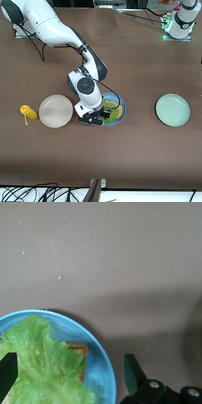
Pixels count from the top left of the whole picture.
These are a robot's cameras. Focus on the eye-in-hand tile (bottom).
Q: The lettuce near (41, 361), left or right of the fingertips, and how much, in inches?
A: Close to 1.6 in left.
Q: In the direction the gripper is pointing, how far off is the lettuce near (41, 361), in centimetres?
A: Approximately 5.3 cm.
